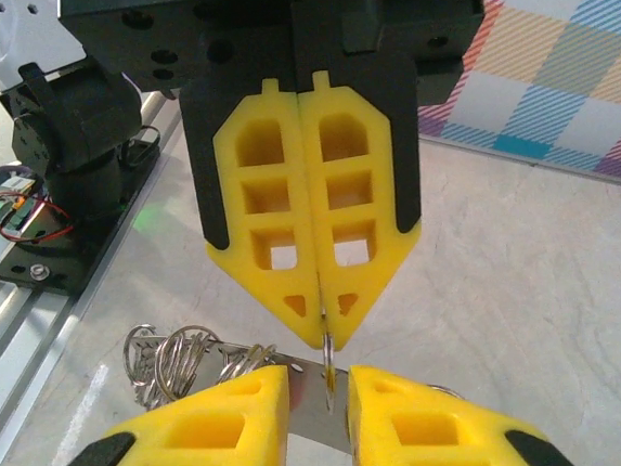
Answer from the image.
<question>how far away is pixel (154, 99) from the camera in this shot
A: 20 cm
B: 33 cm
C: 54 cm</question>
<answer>C</answer>
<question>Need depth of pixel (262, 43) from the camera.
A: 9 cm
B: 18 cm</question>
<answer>A</answer>
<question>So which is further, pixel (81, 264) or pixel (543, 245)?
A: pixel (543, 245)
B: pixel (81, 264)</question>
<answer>A</answer>
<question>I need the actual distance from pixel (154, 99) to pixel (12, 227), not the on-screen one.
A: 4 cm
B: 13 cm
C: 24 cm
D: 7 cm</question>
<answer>C</answer>
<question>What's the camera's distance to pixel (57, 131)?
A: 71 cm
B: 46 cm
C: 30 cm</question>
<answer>C</answer>
